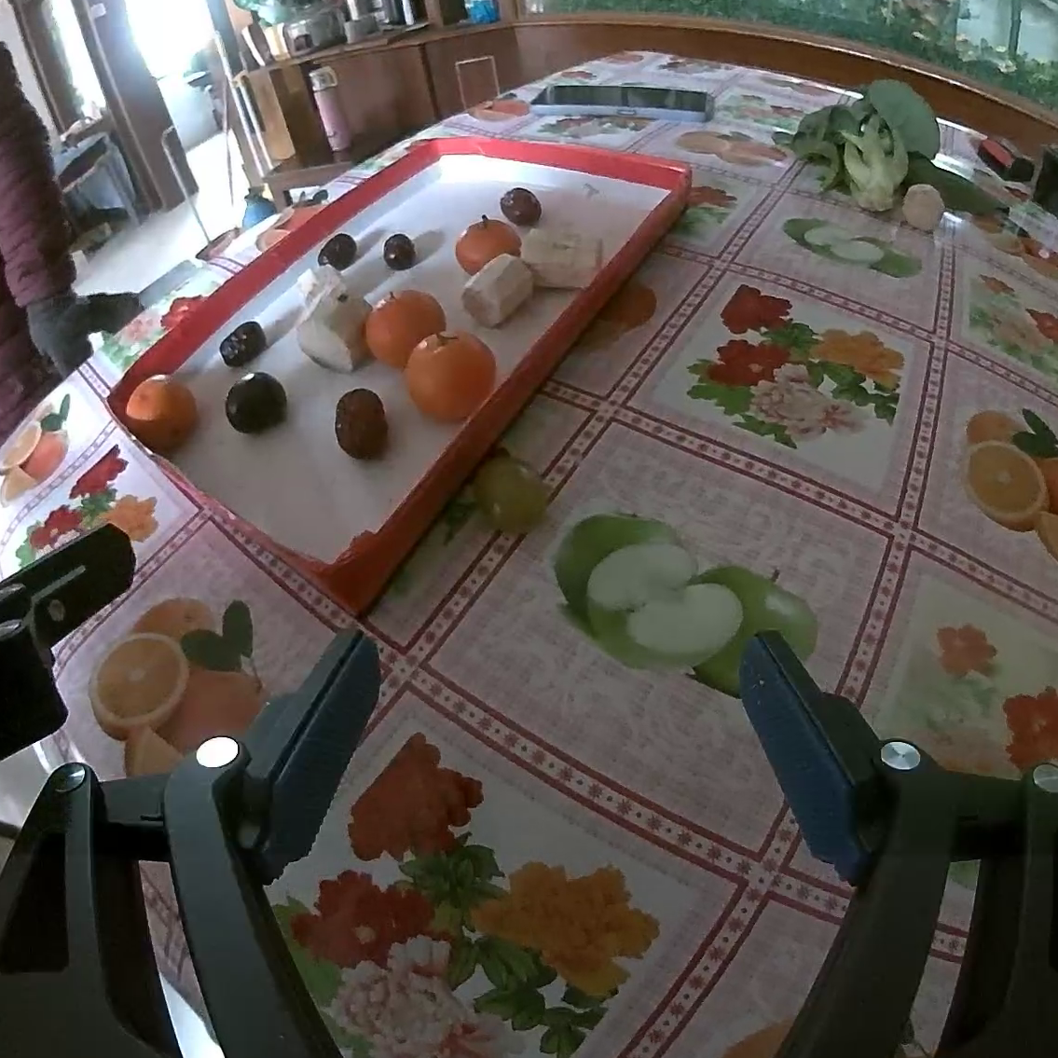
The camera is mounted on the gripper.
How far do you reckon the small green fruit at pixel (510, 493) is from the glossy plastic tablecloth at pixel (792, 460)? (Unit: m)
About 0.104 meters, straight-line.
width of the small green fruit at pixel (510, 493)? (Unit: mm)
roughly 27 millimeters
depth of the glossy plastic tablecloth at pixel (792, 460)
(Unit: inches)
Somewhere near 7.8 inches.
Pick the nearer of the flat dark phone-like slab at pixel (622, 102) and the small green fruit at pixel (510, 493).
Should be the small green fruit.
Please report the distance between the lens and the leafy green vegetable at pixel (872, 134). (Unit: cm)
It's 30.8 centimeters away.
